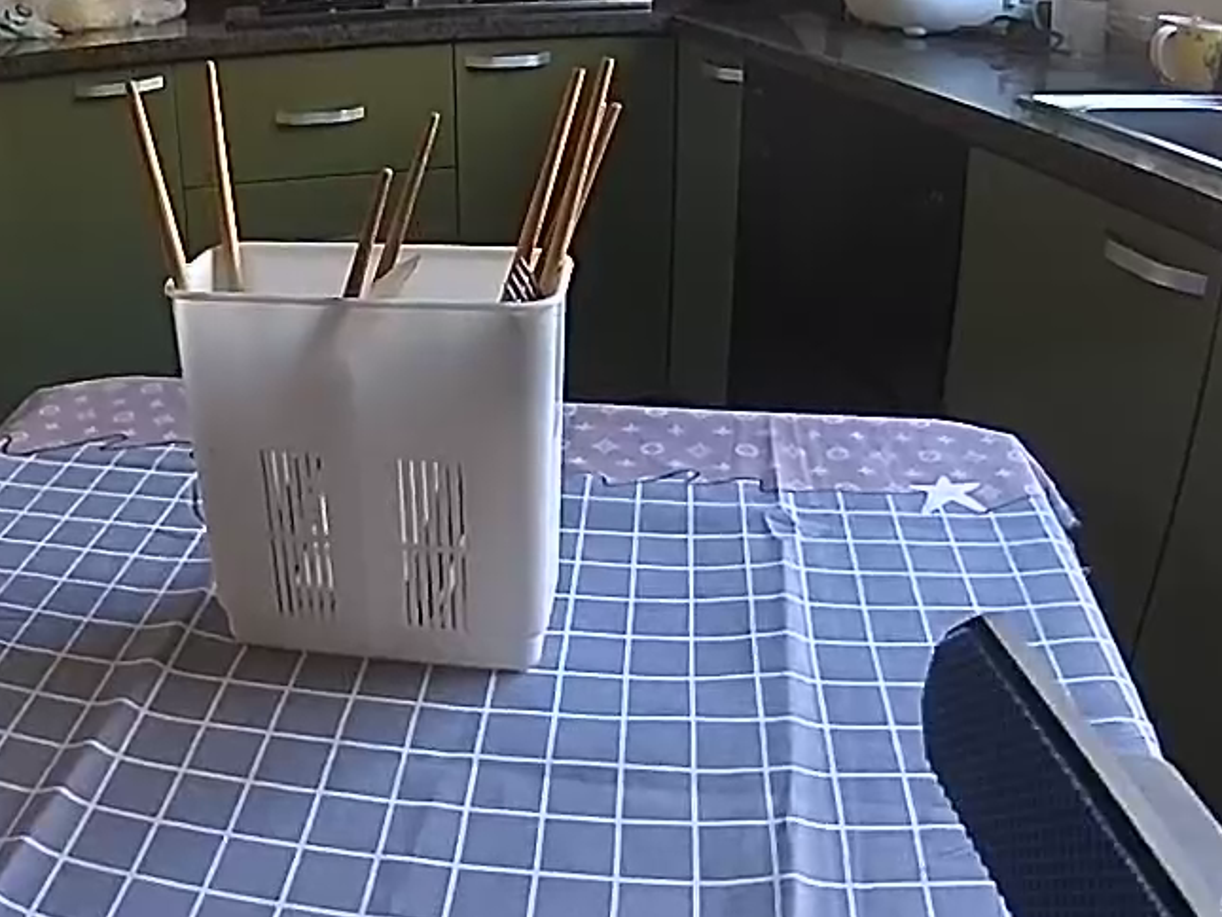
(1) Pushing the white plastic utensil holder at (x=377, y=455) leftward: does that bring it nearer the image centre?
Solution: no
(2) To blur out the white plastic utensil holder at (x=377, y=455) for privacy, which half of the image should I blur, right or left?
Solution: left
